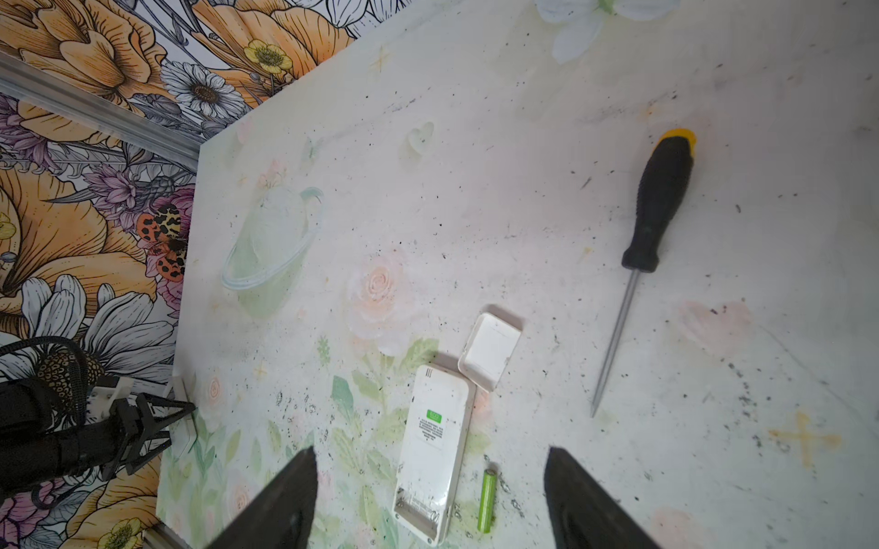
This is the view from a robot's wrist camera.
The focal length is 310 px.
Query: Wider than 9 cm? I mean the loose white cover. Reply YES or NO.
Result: NO
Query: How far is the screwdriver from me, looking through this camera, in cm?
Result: approximately 19.8 cm
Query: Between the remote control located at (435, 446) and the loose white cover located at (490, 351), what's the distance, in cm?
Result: approximately 8.9 cm
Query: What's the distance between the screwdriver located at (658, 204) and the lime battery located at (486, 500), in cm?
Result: approximately 23.7 cm
